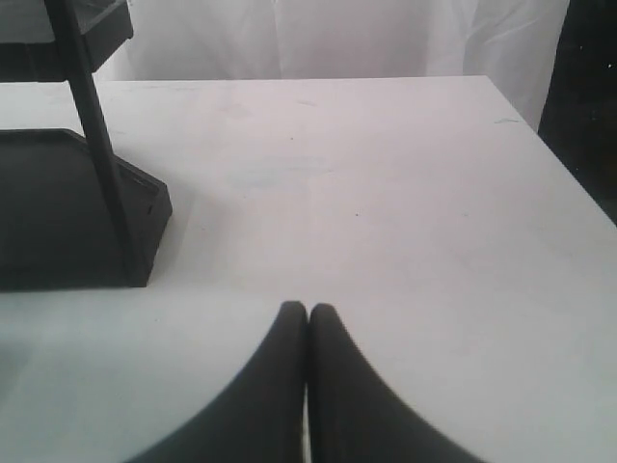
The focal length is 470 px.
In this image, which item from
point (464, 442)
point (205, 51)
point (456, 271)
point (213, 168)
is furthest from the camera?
point (205, 51)

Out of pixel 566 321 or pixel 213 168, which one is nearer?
pixel 566 321

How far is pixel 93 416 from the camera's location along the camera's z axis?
288 millimetres

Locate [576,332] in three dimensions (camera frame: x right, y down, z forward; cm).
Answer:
(18.0, 8.1, 32.1)

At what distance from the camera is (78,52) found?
0.247 meters

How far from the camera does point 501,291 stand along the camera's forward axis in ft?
1.164

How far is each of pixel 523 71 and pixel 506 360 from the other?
1.939 feet

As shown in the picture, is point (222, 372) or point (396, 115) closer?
point (222, 372)

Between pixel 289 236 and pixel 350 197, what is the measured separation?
83mm

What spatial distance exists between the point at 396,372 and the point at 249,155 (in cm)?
32.0

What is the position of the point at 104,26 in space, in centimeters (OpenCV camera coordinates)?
(-11.8, -10.8, 27.9)

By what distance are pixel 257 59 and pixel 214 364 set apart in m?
0.558

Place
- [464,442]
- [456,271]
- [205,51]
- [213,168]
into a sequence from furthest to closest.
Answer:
[205,51], [213,168], [456,271], [464,442]

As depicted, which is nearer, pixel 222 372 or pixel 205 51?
pixel 222 372

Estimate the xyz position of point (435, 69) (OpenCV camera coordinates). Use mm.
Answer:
(203, -225, 758)

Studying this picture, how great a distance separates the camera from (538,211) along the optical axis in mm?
434

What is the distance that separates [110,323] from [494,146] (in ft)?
1.405

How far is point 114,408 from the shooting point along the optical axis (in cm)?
29.2

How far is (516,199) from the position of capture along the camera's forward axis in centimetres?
45.1

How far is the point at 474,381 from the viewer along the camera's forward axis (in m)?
0.295

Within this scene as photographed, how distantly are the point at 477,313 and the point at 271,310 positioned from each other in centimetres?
14.8

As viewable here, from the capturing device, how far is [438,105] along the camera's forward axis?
63.2 centimetres

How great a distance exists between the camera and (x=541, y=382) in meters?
0.292
